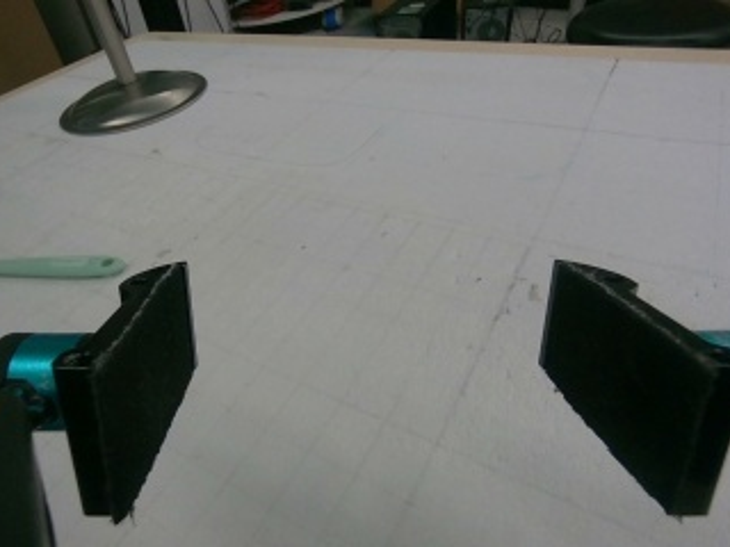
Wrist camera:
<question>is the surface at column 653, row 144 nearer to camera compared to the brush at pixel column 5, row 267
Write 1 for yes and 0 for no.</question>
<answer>0</answer>
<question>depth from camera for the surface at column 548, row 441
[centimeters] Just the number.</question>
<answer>17.8</answer>
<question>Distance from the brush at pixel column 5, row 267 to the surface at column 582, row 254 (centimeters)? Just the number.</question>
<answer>31.9</answer>
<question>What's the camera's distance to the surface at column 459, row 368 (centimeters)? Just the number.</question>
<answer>20.4</answer>
